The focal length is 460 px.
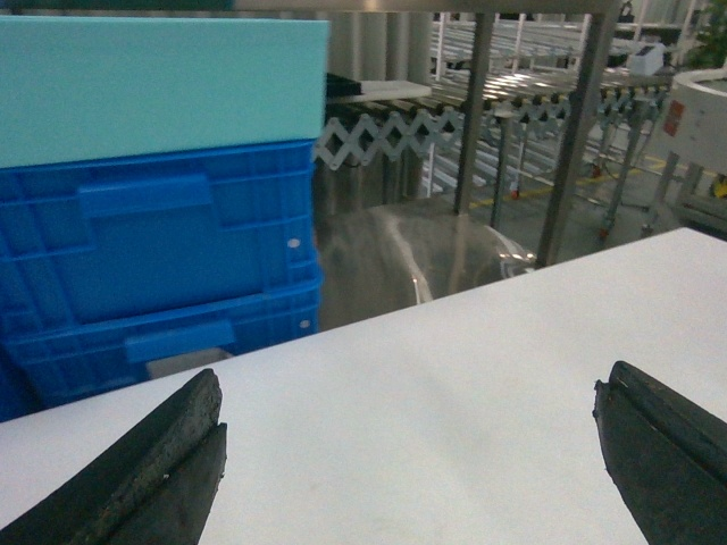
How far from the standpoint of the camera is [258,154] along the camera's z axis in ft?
1.399

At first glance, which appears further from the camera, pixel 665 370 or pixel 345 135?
pixel 345 135

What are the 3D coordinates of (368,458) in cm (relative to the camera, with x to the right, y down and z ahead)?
(-0.4, 14.8, 38.5)

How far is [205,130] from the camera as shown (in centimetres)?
39.5

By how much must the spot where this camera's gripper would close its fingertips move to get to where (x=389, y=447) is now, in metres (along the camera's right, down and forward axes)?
(0.004, 0.120, 0.295)

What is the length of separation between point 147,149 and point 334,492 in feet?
1.051

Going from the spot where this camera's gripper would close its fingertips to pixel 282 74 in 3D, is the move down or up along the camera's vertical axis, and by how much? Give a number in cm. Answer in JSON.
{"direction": "up", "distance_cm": 20.3}

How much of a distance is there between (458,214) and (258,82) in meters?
0.976

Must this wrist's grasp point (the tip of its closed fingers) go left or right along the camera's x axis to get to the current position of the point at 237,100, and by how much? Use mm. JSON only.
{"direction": "left", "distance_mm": 125}

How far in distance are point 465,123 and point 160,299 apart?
0.906 meters

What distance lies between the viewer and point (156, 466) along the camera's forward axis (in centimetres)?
7.7

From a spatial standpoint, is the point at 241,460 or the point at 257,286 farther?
the point at 257,286

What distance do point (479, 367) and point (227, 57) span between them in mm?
376

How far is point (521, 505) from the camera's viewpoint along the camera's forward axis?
350 mm

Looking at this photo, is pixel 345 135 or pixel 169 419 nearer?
pixel 169 419

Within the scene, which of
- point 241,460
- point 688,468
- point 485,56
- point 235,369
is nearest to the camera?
point 688,468

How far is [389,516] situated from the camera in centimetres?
34.1

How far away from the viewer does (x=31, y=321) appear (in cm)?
42.5

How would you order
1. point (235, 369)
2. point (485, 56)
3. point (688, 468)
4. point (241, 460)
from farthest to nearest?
1. point (485, 56)
2. point (235, 369)
3. point (241, 460)
4. point (688, 468)

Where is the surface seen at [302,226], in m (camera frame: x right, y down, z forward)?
(-0.076, -0.060, 0.490)

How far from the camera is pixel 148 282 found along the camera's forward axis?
44.9 cm

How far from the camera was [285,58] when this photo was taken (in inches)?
15.38

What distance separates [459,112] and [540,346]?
0.993 meters

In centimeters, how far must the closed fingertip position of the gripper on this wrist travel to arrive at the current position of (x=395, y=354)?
39.8

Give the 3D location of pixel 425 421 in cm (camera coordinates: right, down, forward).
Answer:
(4.7, 12.8, 42.1)

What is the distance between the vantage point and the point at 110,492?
0.068 metres

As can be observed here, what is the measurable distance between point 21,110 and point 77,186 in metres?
0.066
